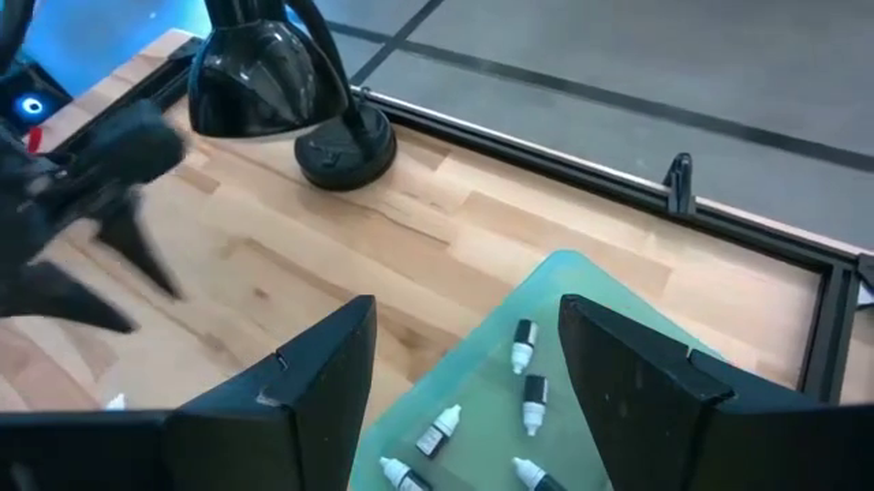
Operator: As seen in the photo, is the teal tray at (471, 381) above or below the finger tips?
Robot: Below.
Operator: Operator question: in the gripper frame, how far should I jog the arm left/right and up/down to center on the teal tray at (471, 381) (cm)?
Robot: 2.2 cm right, 20.2 cm down.
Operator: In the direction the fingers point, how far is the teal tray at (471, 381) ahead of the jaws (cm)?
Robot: Roughly 23.5 cm.
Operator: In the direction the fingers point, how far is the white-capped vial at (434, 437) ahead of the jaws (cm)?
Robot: Roughly 19.5 cm.
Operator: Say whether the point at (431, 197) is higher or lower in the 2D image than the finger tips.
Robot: Higher.
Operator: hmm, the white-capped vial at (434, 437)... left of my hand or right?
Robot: Left.
